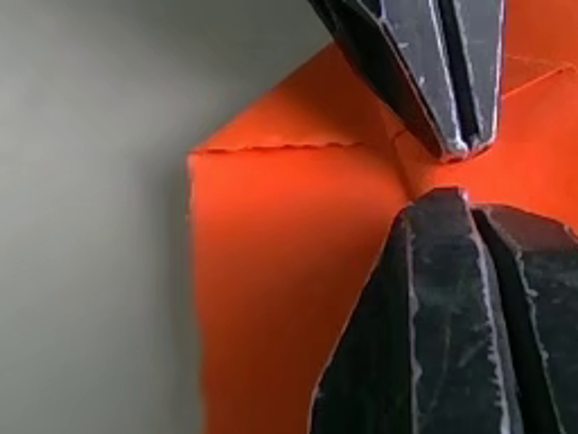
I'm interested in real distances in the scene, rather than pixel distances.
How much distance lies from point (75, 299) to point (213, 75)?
1.44 inches

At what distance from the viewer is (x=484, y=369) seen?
65 mm

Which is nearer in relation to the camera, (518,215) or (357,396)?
(357,396)

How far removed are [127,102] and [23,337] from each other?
35 mm

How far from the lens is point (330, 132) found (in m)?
0.117

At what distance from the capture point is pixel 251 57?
12.9cm

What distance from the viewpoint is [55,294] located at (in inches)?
4.53

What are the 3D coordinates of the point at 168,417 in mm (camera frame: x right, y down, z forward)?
(-13, 22, 104)

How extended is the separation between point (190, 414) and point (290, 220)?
25 mm

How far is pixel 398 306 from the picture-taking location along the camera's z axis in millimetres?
73

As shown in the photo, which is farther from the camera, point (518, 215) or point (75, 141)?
point (75, 141)

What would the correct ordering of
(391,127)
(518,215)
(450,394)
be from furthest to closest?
(391,127) > (518,215) > (450,394)

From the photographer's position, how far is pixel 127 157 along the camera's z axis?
0.124 metres

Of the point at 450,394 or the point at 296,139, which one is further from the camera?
the point at 296,139

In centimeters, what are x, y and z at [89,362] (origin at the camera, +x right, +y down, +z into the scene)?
(-2.3, 1.7, 10.9)

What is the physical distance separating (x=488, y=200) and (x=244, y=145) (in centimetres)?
3.3

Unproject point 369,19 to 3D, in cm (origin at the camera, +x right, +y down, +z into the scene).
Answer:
(1.0, -2.4, 10.4)

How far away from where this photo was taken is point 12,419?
0.108 meters

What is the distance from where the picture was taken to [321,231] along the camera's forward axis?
110 mm

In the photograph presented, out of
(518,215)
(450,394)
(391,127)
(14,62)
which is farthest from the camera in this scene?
(14,62)

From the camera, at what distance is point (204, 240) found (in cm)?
11.2

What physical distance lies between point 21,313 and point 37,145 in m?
0.025

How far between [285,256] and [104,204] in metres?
0.027
